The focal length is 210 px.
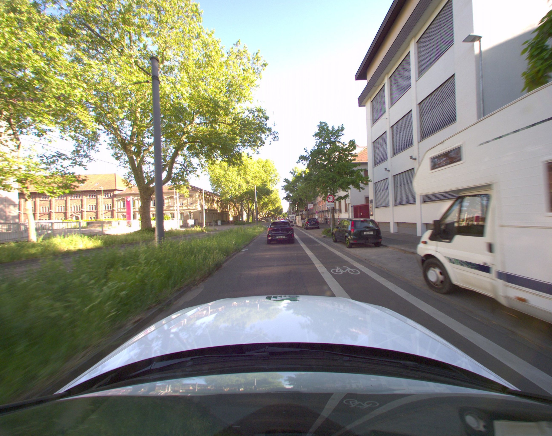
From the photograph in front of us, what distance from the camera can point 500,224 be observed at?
2694 mm

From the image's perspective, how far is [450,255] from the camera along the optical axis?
370cm

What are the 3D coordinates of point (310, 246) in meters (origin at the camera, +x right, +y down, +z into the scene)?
(1.63, 1.57, 11.09)

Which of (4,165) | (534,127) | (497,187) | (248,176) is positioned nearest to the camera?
(534,127)

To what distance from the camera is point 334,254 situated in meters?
8.37

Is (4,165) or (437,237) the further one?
(4,165)

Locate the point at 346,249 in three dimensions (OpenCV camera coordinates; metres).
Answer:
(3.19, 1.54, 9.85)

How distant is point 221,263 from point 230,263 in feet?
2.20

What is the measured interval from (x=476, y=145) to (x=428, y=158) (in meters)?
0.98

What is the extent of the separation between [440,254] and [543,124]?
2.44m

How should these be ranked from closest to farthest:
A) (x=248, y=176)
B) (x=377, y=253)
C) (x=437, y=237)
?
(x=437, y=237) → (x=377, y=253) → (x=248, y=176)

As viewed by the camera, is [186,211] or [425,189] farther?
[186,211]

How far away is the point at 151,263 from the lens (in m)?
4.66

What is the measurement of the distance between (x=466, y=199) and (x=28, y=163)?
19.1 meters

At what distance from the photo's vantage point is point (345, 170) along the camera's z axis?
15053 mm

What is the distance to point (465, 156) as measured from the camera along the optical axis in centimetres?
316

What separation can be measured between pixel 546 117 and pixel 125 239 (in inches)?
742

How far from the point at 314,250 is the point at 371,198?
1246 centimetres

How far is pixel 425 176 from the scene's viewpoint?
4.05 metres

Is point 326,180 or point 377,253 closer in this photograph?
point 377,253

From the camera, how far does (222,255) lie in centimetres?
670

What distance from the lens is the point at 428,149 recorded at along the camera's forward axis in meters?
3.92

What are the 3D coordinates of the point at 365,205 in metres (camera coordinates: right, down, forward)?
(9.06, -1.15, 21.78)
